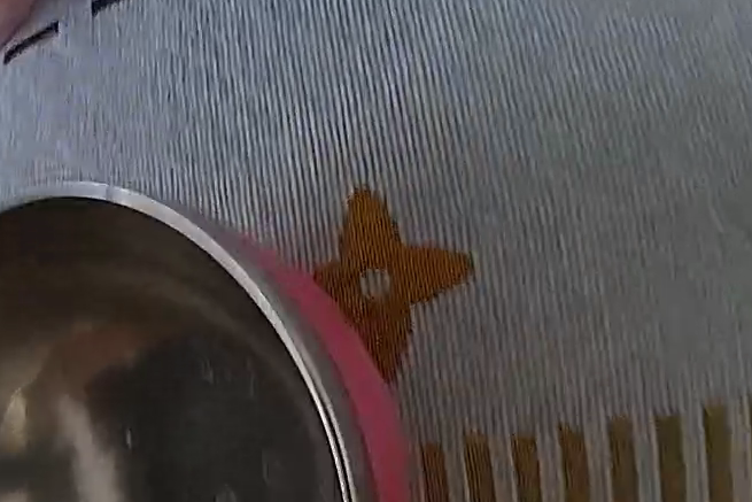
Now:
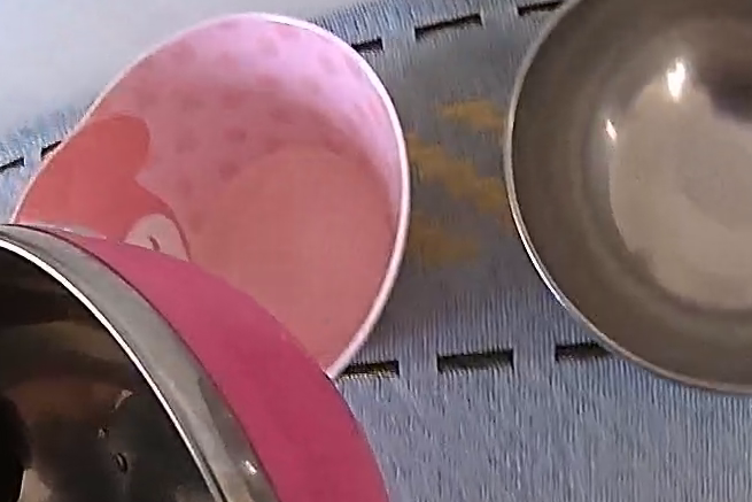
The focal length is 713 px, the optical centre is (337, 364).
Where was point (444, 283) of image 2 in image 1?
out of view
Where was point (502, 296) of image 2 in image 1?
out of view
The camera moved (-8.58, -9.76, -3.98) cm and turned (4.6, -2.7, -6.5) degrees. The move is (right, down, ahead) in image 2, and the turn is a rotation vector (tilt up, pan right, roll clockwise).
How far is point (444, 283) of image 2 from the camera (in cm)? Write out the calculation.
In image 1: out of view, so can't triangulate
Estimated depth ~ 23.5 cm
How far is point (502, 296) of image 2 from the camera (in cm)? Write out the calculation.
In image 1: out of view, so can't triangulate
Estimated depth ~ 22.7 cm
